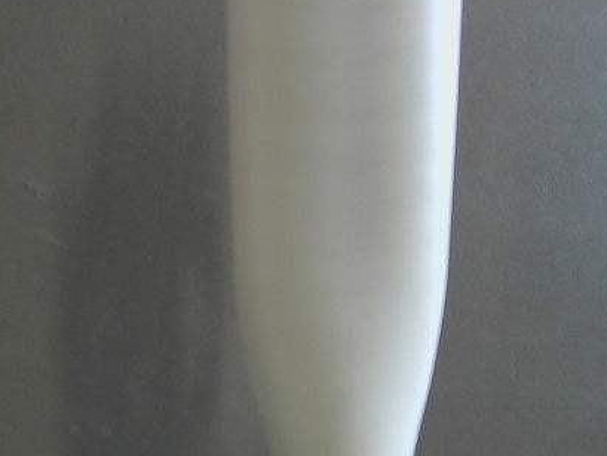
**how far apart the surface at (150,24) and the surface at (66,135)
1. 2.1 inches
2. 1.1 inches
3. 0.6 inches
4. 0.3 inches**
1

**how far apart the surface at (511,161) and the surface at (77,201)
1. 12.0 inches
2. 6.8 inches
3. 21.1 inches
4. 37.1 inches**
2

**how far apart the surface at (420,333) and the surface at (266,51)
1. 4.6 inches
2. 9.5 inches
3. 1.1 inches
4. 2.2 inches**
4

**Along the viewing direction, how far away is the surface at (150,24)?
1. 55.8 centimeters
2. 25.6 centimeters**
2

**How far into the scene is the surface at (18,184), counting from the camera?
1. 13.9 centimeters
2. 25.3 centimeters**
2

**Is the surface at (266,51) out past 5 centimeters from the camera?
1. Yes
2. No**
1

